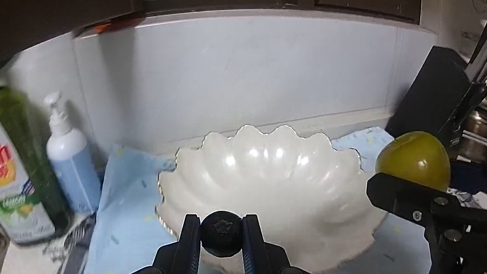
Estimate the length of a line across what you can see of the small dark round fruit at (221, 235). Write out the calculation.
Real size ~ 2.2 cm
Endpoints: (221, 210), (221, 257)
Size in the image = 257 - 210 = 47 px
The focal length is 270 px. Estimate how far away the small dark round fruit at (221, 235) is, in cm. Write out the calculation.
Distance from the camera = focal length * real size / size in the image = 270 * 2.2 / 47 = 12.6 cm
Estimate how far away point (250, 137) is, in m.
0.437
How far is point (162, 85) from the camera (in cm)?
38.0
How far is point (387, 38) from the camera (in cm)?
44.4
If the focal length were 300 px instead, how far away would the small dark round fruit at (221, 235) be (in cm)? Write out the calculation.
Distance from the camera = focal length * real size / size in the image = 300 * 2.2 / 47 = 14.0 cm
